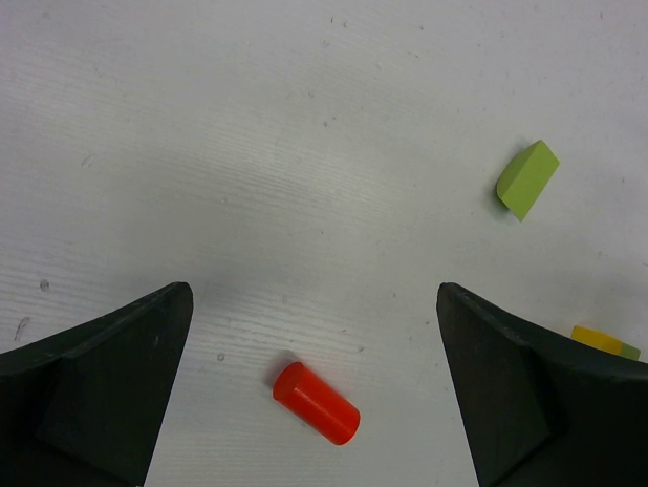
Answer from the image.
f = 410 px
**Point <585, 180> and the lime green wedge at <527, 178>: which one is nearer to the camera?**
lime green wedge at <527, 178>

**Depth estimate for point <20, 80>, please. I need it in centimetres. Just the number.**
18.3

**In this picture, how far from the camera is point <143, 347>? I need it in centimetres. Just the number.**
11.3

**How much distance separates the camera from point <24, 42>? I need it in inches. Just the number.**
7.2

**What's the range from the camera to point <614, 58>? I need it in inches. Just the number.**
12.3

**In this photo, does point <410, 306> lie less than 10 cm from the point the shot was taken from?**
No

